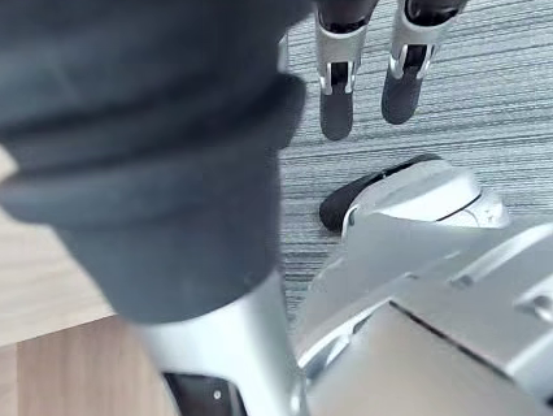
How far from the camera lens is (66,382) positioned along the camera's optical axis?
2.173 feet

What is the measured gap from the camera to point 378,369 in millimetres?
114

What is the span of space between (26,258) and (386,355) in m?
0.35

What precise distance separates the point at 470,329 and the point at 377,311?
3.2cm

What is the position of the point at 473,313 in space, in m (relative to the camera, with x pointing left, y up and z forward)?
(-0.060, -0.032, 0.118)

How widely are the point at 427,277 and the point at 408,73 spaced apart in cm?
8.7

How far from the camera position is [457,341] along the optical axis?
0.11 metres

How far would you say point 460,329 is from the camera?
11.5cm

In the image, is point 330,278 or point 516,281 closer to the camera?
point 516,281

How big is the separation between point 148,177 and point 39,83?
15 millimetres

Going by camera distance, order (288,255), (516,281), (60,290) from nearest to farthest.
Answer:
1. (516,281)
2. (60,290)
3. (288,255)

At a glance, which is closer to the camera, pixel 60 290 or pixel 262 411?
pixel 262 411

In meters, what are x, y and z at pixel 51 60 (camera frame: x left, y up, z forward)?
(0.025, 0.016, 0.043)

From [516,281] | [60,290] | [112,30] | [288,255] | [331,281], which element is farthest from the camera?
[288,255]

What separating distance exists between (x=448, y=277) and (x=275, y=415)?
3.72 inches

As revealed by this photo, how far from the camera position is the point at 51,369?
67.4cm

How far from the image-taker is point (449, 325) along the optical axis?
0.389 ft

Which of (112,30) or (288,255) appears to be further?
(288,255)

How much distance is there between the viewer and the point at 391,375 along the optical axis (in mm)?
110

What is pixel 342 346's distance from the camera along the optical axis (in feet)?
0.42

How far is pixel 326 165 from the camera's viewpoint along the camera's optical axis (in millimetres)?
606

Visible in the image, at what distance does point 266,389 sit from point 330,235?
539 millimetres

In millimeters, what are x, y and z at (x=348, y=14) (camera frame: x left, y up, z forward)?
(-23, 62, 130)
